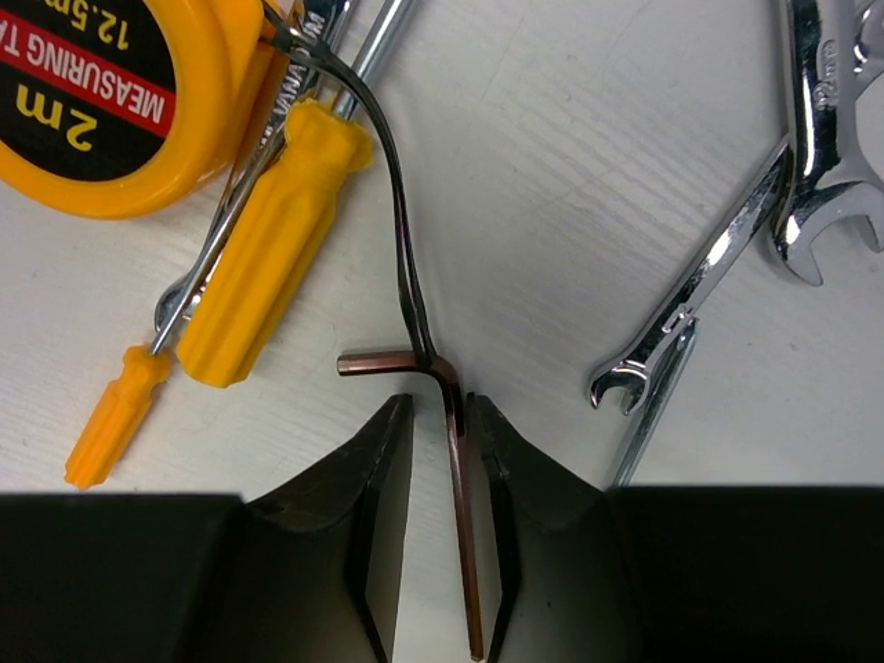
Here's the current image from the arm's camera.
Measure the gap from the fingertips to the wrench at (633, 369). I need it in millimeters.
About 53 mm

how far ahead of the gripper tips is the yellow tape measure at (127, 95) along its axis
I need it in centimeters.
About 1.3 cm

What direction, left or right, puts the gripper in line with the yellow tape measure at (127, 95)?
Left

